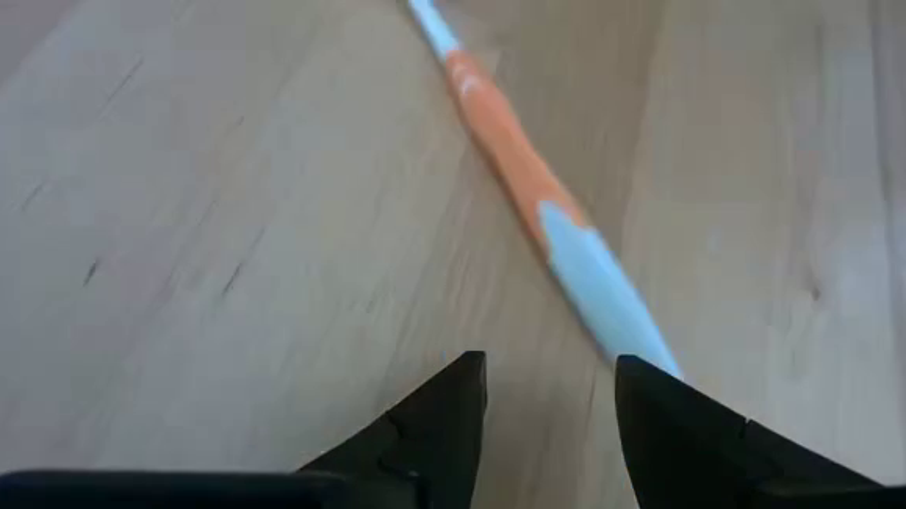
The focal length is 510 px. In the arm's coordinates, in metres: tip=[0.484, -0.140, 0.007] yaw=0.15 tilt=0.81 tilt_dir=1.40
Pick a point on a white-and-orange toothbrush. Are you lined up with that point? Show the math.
White-and-orange toothbrush: at (584, 265)
Going straight down, the gripper lands at: (535, 382)
Error right in the picture ≈ 0.011 m
Error up in the picture ≈ 0.029 m
Picture right, in the arm's axes = (cos(yaw), sin(yaw)) = (cos(0.15), sin(0.15)) = (0.989, 0.149)
Picture up, in the arm's axes = (-sin(yaw), cos(yaw)) = (-0.149, 0.989)
Move = error right × picture right + error up × picture up = 0.011 × (0.989, 0.149) + 0.029 × (-0.149, 0.989) = (0.007, 0.030) m
New position = tip + move = (0.484, -0.140) + (0.007, 0.030) = (0.491, -0.110) m
Distance to move = √(0.007² + 0.030²) = 0.031 m
Lined up (within 0.02 m)? 0.031 ≥ 0.02, so no
